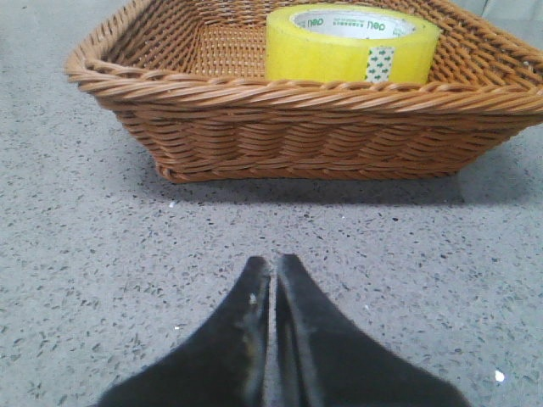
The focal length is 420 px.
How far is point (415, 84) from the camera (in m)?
0.185
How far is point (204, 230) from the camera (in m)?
0.202
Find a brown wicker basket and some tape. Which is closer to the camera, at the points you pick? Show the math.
Brown wicker basket: pixel (288, 127), depth: about 19.3 cm
Tape: pixel (349, 44), depth: about 23.4 cm
Comparison: 19.3 < 23.4
Answer: brown wicker basket
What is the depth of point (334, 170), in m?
0.232
